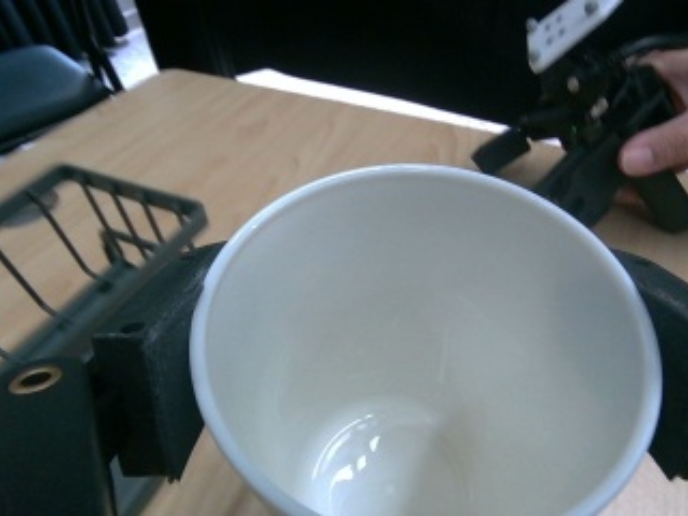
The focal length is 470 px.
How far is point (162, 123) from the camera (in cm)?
44.6
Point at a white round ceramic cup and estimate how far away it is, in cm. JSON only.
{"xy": [424, 345], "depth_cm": 11.4}
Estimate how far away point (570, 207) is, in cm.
26.2
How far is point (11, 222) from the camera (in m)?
0.354
